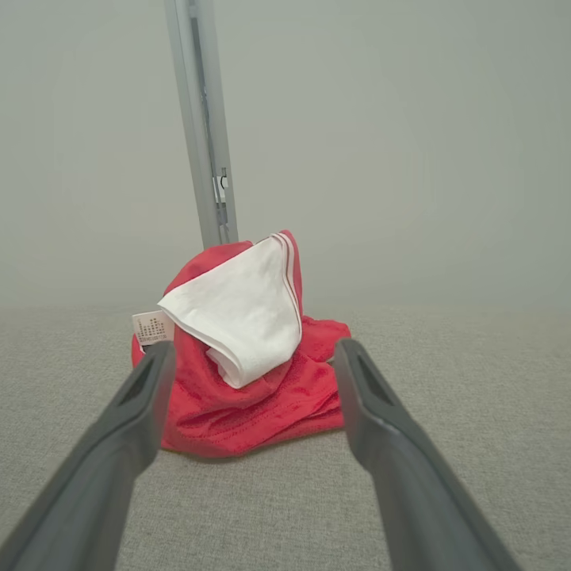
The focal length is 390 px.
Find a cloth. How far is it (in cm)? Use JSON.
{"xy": [234, 306], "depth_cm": 26.7}
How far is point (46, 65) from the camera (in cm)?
69.8
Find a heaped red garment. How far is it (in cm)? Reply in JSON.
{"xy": [227, 421], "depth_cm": 24.5}
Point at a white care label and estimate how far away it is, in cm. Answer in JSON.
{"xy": [152, 323], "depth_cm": 29.1}
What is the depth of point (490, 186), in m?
0.622
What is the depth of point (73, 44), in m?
0.672
